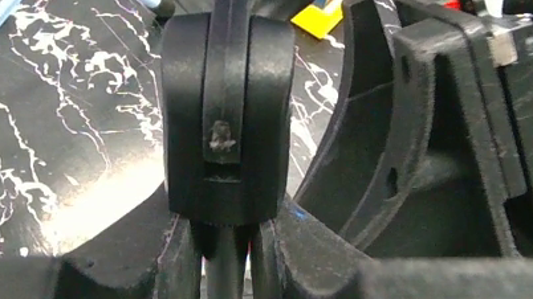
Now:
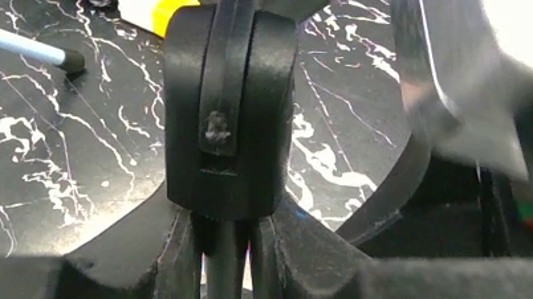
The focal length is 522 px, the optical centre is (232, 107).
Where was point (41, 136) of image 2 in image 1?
[133, 73]
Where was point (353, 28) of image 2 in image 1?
hidden
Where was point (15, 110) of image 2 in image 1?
[108, 46]
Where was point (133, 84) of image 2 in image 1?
hidden
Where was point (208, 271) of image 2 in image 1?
moved
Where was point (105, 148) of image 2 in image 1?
hidden
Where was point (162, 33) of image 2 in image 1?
out of view
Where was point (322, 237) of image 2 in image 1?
on the gripper
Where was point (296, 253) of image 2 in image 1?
on the gripper
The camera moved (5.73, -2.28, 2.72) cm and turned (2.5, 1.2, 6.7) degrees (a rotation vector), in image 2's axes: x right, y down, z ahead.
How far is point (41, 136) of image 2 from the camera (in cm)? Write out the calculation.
Match in image 1: (133, 73)
Lens distortion: small
Corrected for the turn = (133, 73) rotated by (-2.5, -1.2, -6.7) degrees = (120, 108)
Disparity in x = 120 - 41 = 79 px
Pixels from centre = 120 - 232 = -112 px
Depth = (focal length × move right - pixels from centre × move ahead) / disparity = (522 × 5.73 - (-112) × 2.72) / 79 = (2991.06 - (-304.64)) / 79 = 3295.7 / 79 = 41.7 cm
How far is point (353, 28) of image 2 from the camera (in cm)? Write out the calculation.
Match in image 1: hidden, so can't triangulate
Estimated depth ≈ 50.5 cm
